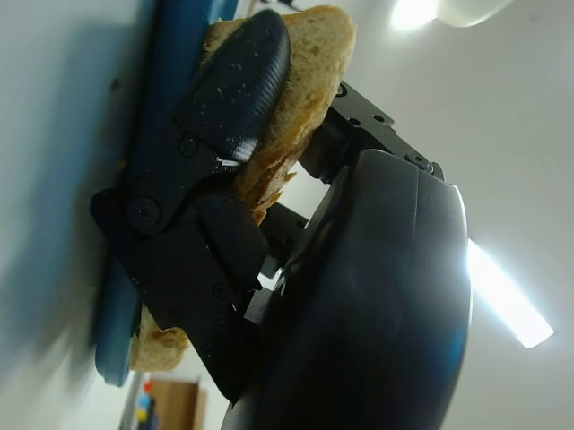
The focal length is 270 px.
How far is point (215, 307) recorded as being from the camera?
7.1 centimetres

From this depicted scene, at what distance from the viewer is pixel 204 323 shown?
7.2cm

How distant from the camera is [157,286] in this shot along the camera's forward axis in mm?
72

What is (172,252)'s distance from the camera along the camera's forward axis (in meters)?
0.069

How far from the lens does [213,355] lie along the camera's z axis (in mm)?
74

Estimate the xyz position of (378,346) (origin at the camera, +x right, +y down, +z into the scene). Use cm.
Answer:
(1.9, 2.6, 5.2)

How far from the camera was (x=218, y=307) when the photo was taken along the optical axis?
0.071 metres

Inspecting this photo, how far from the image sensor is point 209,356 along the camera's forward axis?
7.4cm

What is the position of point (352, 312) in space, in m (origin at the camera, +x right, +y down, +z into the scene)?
(0.014, 0.019, 0.052)

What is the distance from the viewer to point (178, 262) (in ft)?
0.228

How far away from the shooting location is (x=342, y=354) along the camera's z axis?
52 mm
